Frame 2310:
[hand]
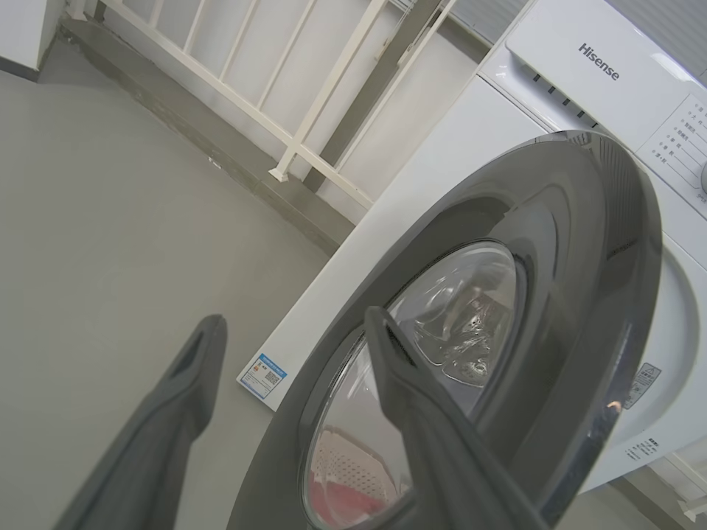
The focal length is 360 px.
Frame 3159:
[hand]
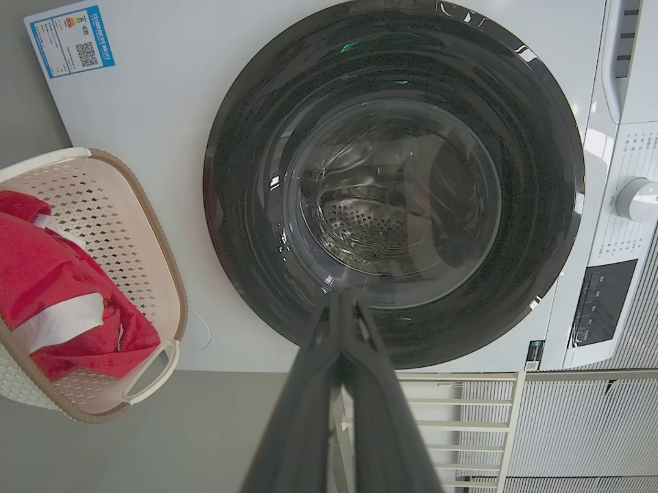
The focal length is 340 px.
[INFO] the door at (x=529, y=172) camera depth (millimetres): 355
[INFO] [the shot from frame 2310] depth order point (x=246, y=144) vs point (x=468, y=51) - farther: point (x=246, y=144)
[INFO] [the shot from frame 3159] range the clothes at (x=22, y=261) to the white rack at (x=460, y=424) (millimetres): 1564
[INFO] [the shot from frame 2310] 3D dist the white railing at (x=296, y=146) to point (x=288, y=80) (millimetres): 209
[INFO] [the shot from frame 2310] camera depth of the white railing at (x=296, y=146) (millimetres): 1193
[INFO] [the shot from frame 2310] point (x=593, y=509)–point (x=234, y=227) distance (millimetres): 1356
